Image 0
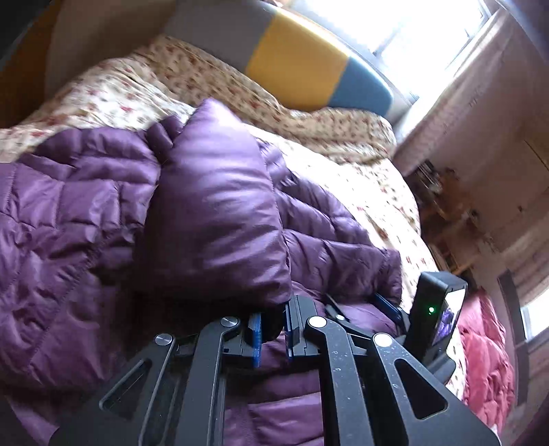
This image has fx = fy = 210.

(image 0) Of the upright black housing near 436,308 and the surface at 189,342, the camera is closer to the surface at 189,342.
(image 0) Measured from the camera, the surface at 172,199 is 86 mm away.
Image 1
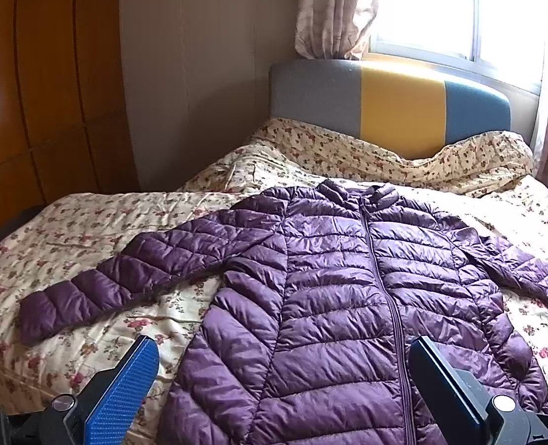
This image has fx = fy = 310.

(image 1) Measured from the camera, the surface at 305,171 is 1176 mm away.
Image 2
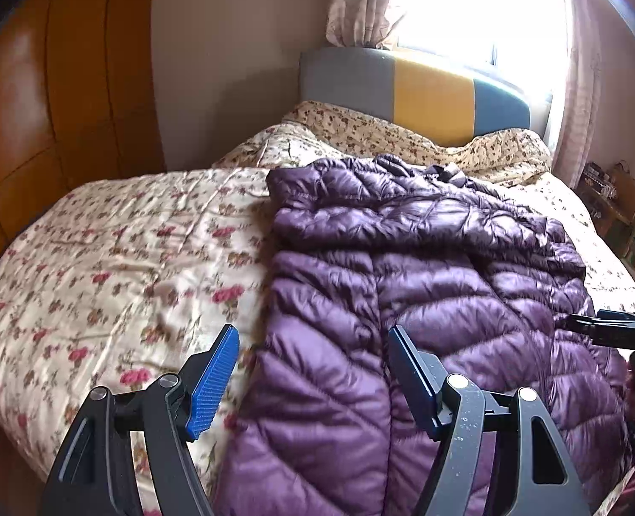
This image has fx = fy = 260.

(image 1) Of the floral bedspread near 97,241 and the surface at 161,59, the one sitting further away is the surface at 161,59.
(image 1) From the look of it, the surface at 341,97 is 1152 mm from the camera.
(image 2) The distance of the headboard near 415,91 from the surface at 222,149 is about 1080 mm.
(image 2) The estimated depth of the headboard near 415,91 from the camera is 843 mm.
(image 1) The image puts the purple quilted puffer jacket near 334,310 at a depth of 361 mm.
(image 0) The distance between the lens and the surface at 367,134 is 881 mm.
